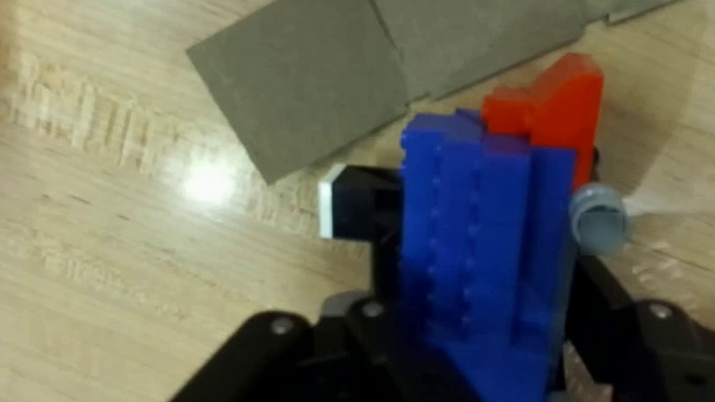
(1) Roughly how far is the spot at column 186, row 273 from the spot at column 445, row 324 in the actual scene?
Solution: The distance is about 4.4 inches.
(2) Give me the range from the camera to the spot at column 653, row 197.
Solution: Approximately 6.7 inches.
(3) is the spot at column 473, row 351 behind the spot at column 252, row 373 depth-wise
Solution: yes
